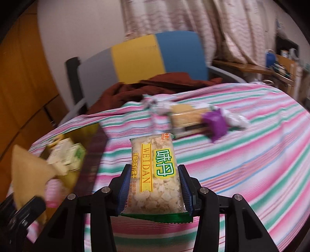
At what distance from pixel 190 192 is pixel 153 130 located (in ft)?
0.723

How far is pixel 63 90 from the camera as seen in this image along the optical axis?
109.3 centimetres

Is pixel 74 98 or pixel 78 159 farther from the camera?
pixel 74 98

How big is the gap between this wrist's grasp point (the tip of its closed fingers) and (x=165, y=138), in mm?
39

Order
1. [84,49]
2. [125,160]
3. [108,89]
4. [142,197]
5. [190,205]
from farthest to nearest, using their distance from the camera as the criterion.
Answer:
[84,49], [108,89], [125,160], [142,197], [190,205]

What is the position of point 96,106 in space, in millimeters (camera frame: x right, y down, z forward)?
(-309, -156, 571)

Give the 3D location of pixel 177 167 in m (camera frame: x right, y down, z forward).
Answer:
(0.022, 0.031, 0.112)

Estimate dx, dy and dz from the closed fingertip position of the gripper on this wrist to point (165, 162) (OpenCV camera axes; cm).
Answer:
(1.0, -1.0, -1.3)

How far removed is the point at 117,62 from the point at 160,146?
951 mm

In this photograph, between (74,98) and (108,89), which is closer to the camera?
(108,89)

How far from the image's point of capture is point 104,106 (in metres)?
0.542

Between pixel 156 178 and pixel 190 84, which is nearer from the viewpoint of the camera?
pixel 156 178

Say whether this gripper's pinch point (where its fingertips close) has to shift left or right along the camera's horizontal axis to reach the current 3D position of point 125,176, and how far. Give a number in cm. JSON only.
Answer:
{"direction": "left", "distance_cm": 2.6}

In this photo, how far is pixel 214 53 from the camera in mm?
887

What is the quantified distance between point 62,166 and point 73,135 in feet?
0.388

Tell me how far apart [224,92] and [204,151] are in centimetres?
31.3

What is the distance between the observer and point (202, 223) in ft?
0.156

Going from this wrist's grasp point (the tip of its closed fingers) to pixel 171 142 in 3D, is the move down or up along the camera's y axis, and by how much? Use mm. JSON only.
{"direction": "up", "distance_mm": 28}

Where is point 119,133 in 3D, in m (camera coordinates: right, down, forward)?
(-0.099, -0.006, 0.323)

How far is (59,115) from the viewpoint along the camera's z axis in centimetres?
105.4

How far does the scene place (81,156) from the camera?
27.6 centimetres

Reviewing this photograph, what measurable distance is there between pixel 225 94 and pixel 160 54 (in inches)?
26.12

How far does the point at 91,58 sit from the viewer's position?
31.03 inches

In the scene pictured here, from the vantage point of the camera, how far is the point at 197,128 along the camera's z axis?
0.249m

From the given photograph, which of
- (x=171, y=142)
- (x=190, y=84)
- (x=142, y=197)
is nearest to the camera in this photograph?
(x=142, y=197)

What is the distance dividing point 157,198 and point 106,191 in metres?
0.042

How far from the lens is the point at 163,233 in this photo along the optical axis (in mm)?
122
